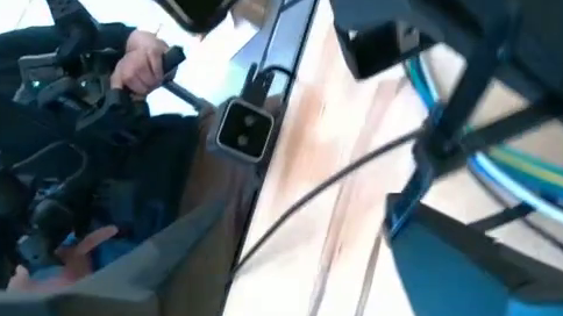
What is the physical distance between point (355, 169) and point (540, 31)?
0.174 meters

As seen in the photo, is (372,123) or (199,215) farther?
(372,123)

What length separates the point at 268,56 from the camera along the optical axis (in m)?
2.377

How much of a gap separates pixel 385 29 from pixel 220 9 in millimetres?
76

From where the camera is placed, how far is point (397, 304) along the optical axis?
0.174 metres

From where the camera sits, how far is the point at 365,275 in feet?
0.641

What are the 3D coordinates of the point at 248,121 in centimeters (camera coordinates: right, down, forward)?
(-2.7, -3.0, 31.5)

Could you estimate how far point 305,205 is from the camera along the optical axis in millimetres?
261

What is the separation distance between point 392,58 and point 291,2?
243.8 centimetres

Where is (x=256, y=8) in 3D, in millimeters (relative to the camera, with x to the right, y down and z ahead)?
(-185, -1107, 2780)

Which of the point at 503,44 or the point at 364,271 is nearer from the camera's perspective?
the point at 503,44

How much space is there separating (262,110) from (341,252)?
0.150 meters

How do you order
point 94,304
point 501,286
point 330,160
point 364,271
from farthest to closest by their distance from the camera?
point 330,160 > point 364,271 > point 501,286 > point 94,304

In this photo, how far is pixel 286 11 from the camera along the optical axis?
2422mm

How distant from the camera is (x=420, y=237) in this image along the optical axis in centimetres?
8.6

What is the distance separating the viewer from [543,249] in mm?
134

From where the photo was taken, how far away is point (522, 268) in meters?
0.064

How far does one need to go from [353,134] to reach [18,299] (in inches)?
8.82

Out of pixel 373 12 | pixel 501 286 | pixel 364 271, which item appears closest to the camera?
pixel 501 286

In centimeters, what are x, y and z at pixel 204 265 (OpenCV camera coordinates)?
(-1.5, 2.1, 7.4)

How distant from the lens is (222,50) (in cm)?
287.9

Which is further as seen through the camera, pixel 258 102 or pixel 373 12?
pixel 258 102

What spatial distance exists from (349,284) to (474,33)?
0.514ft
